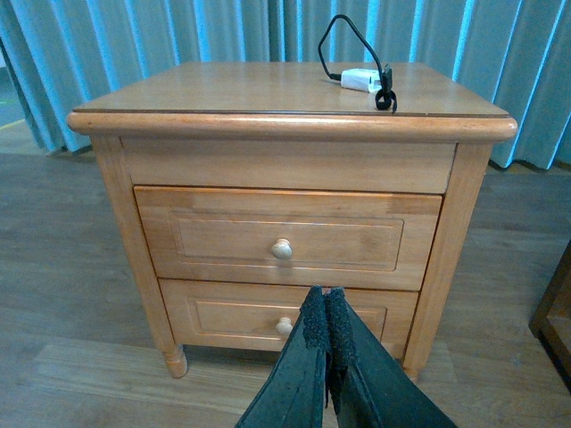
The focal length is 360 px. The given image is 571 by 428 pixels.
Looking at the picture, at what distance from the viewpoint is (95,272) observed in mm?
934

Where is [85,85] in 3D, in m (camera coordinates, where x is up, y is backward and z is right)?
(0.569, -1.501, -0.857)

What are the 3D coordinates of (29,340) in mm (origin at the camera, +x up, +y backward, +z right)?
(-260, -749, -546)

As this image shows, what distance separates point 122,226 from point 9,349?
0.509m

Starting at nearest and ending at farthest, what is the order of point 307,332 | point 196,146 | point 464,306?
point 307,332 → point 196,146 → point 464,306

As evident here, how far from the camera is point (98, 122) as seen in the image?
0.386m

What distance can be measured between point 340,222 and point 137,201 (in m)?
0.256

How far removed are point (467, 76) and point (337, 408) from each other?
1.559 metres

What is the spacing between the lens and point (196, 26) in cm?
131.9

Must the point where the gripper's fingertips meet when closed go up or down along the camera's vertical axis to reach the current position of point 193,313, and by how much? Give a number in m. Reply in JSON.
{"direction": "down", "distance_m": 0.126}

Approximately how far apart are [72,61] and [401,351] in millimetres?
1611

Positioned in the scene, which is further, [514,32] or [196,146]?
[514,32]

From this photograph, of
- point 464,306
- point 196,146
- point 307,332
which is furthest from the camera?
point 464,306

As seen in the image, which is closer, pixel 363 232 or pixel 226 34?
pixel 363 232

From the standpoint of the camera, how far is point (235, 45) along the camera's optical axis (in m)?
1.338

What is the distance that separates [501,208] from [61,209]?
1.514m

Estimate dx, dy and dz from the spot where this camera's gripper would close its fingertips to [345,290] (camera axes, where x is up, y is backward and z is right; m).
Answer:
(-0.078, -0.399, 0.076)

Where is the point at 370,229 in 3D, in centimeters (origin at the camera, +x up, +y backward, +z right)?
(-1.4, -43.8, 10.4)

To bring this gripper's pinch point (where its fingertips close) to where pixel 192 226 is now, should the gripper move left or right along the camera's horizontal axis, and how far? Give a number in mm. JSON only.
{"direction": "left", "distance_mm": 130}

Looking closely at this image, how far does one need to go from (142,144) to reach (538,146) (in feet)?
5.240

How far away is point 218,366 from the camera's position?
68.7 cm

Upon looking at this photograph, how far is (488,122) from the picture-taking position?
353 mm

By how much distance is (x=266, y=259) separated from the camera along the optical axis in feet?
1.575

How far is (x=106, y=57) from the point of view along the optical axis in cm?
141.8

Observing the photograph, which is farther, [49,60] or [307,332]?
[49,60]

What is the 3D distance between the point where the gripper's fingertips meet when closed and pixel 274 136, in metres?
0.303

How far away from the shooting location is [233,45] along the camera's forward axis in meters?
1.339
